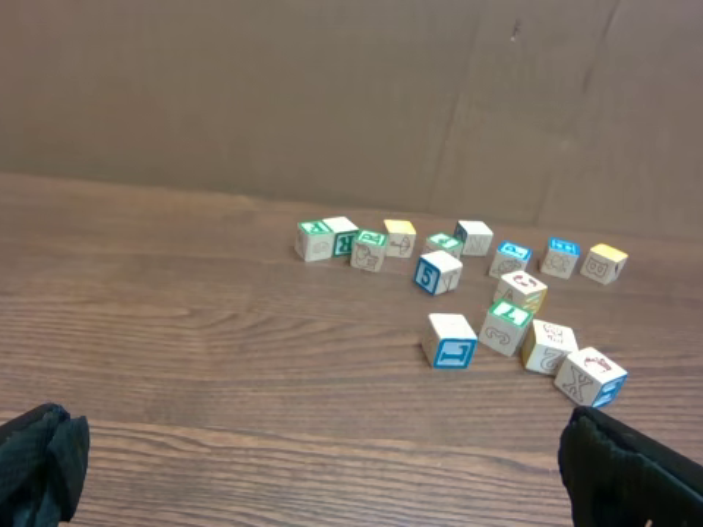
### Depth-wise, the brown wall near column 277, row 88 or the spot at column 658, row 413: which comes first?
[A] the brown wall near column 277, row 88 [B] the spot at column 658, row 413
B

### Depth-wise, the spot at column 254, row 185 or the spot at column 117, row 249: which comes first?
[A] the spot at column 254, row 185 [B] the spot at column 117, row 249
B

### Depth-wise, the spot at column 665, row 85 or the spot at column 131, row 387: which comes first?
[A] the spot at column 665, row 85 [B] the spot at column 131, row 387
B

